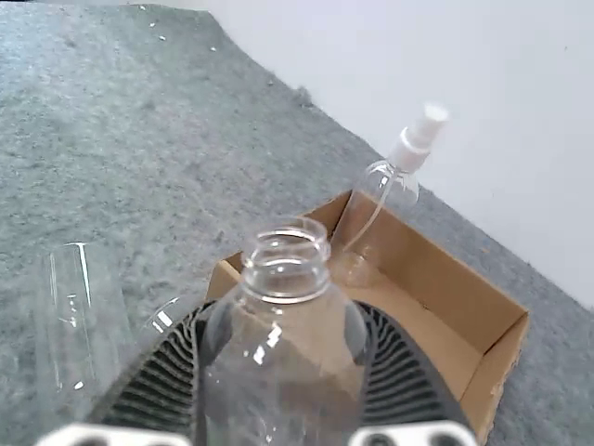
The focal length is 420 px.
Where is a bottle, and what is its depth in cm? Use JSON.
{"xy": [283, 347], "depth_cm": 10.0}
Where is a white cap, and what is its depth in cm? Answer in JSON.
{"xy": [411, 150], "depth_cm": 25.8}
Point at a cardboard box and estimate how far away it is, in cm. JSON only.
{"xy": [469, 327], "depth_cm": 32.7}
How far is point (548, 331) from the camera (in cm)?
36.5
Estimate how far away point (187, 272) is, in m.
0.29
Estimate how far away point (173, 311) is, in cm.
26.2
